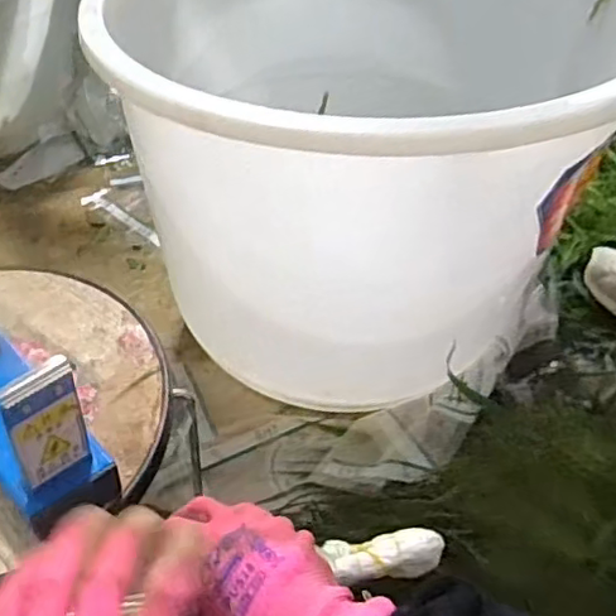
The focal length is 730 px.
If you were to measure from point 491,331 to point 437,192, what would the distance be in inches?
9.65

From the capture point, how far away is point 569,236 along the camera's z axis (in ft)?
4.346

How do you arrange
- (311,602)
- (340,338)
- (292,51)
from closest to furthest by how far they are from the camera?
(311,602) < (340,338) < (292,51)

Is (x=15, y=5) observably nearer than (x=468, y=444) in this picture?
No

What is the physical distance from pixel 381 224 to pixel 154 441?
1.524ft

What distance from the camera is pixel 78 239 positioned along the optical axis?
135.5cm

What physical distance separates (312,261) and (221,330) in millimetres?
160

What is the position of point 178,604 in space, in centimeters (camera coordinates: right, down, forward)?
(-5.1, 11.5, 27.8)

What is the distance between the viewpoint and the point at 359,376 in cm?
97.1

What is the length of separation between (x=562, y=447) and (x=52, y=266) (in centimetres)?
87.7

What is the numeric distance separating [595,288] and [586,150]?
1.470 feet

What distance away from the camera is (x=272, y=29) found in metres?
1.172

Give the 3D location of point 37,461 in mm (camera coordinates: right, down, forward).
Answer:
(-152, 86, 387)

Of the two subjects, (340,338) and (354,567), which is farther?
(340,338)

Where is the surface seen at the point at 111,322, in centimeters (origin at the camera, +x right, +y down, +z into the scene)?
(-15.4, 1.1, 55.1)

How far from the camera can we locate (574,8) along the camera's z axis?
100.7cm

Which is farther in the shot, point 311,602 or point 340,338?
point 340,338

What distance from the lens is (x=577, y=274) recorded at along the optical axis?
4.181 ft

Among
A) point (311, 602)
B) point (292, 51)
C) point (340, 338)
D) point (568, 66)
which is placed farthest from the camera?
point (292, 51)

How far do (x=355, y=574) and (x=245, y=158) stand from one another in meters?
0.509

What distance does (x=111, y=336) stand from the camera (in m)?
0.542

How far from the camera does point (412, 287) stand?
0.906 metres

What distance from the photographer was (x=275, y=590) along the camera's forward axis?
352 millimetres
